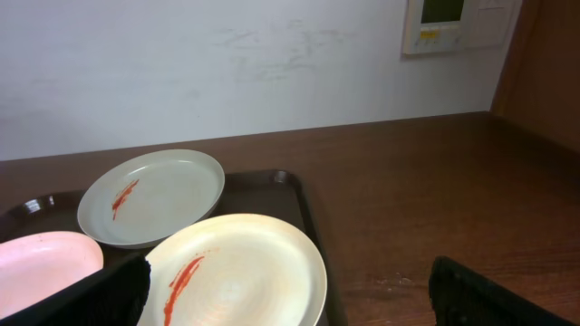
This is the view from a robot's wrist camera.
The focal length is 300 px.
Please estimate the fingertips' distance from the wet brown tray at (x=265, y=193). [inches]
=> about 13.8 inches
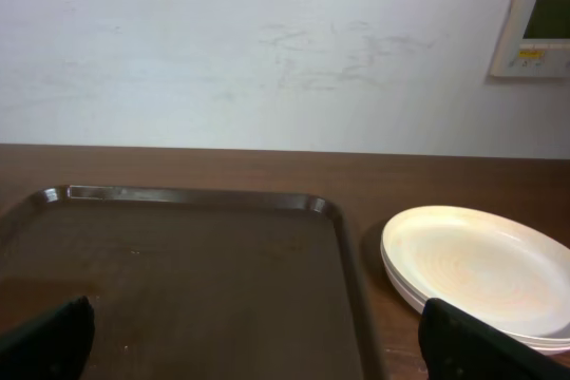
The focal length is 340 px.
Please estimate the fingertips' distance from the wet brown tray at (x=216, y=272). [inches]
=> about 10.3 inches
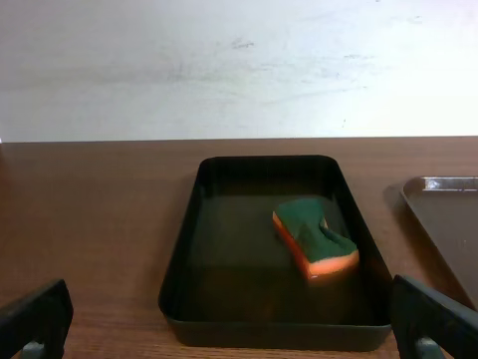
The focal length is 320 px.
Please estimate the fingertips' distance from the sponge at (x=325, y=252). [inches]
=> about 9.1 inches
